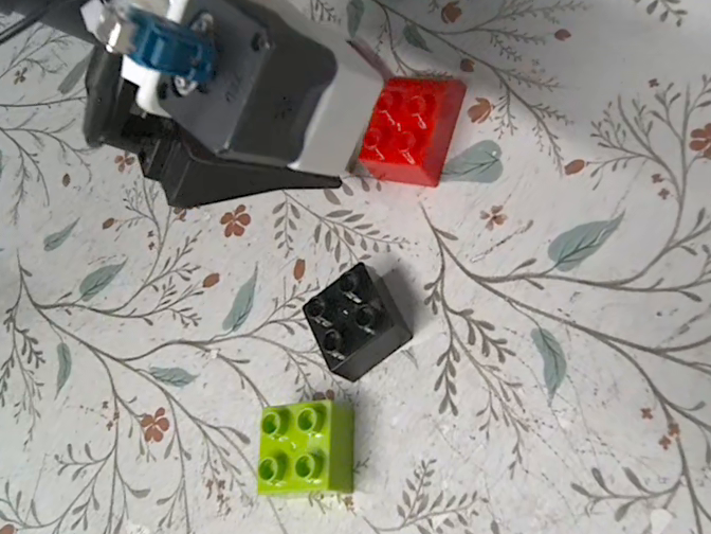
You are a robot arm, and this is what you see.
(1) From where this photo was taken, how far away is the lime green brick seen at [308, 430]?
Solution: Somewhere near 27.0cm.
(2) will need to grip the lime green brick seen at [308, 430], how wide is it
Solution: 3.6cm or so.
